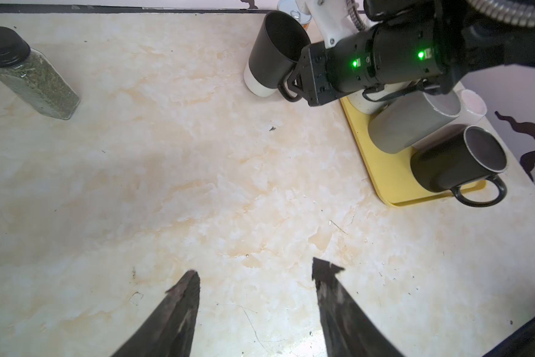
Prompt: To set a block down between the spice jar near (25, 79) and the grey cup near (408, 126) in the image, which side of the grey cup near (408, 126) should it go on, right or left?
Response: left

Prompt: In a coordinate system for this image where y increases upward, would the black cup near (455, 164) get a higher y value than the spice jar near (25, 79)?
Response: no

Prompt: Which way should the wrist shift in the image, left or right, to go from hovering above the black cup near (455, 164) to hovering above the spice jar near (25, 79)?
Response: left

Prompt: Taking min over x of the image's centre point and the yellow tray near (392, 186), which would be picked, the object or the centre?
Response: the centre

